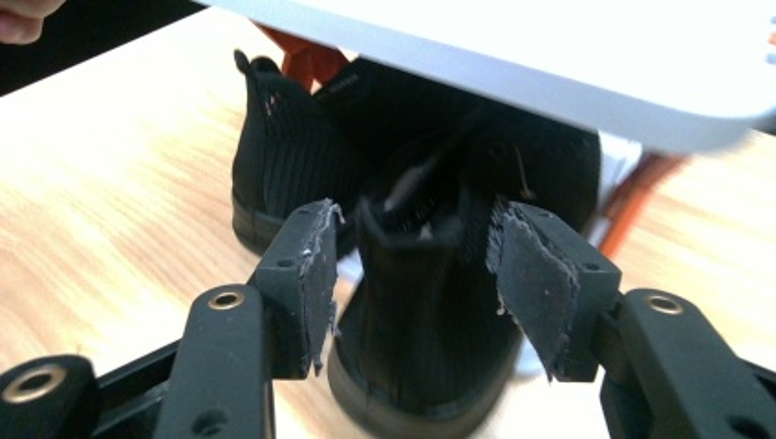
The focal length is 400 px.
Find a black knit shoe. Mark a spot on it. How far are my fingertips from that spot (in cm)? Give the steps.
Where the fingertips would meet: at (418, 242), depth ≈ 11.2 cm
Black knit shoe: at (297, 167), depth ≈ 20.8 cm
Forward = object depth - fingertip depth = 20.8 - 11.2 = 9.6 cm
Right of the fingertips ≈ -5.6 cm
Down from the fingertips ≈ -3.4 cm
Distance = √(forward² + right² + down²) = √(9.6² + (-5.6)² + (-3.4)²) = 11.6 cm
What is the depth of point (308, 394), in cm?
21.4
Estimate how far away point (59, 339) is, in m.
0.235
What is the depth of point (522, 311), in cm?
9.5
